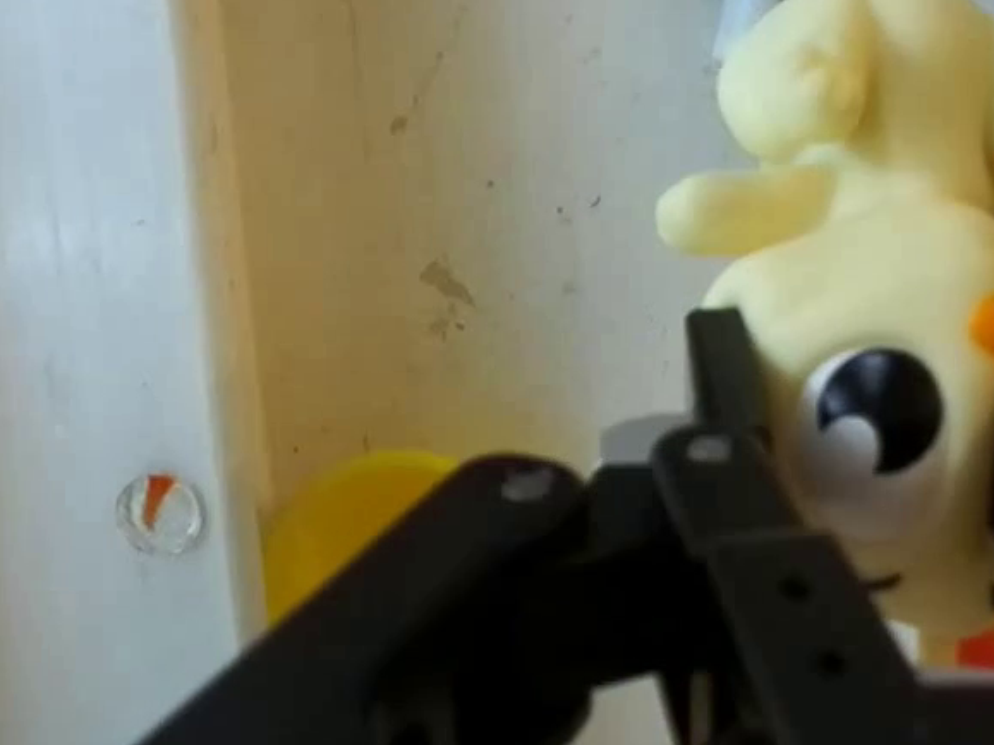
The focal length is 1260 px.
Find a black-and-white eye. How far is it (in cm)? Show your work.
Position in the image: (872, 405)
Edges: (866, 349), (866, 539)
Size in the image = 539 - 349 = 190 px
Physical size ≈ 2.3 cm
Distance from the camera = focal length × physical size / size in the image = 1260 × 2.3 / 190 = 15.3 cm
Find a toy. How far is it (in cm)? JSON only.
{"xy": [895, 114], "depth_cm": 16.3}
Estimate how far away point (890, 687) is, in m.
0.087
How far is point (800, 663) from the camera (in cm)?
9.0
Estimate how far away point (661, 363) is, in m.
0.307
